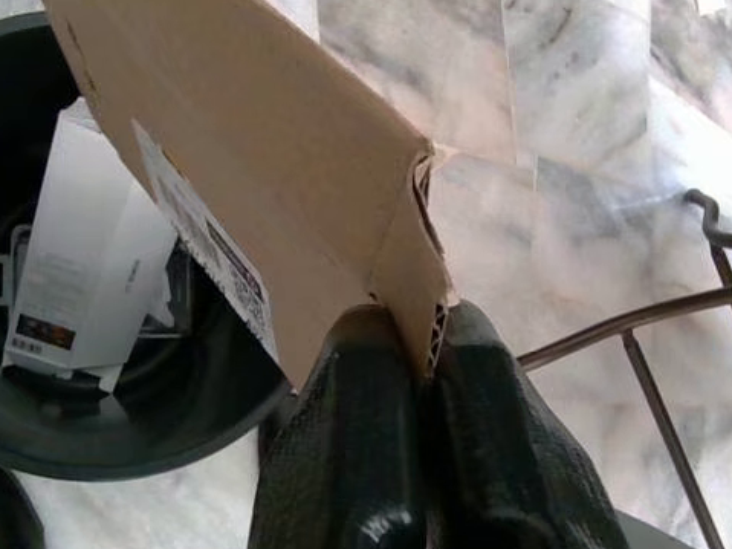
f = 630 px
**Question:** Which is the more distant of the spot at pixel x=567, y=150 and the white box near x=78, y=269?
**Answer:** the spot at pixel x=567, y=150

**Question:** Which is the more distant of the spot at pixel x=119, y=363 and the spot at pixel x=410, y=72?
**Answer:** the spot at pixel x=410, y=72

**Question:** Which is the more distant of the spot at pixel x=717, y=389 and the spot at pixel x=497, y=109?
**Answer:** the spot at pixel x=717, y=389

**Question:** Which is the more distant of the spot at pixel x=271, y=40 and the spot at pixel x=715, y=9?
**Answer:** the spot at pixel x=715, y=9

